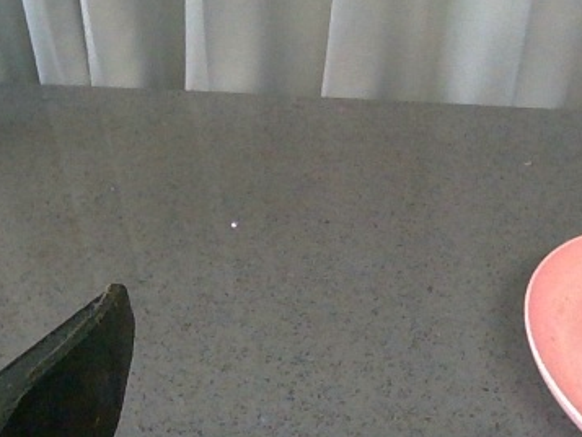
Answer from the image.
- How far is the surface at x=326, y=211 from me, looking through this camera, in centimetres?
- Approximately 54.2 centimetres.
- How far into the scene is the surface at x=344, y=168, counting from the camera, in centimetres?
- I'd say 59.4 centimetres.
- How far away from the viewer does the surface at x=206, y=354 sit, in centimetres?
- Around 42.0 centimetres.
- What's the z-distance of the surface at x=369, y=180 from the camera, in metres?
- It's 0.577 metres away.
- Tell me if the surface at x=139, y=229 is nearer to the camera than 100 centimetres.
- Yes
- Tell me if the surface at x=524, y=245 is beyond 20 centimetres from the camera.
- Yes
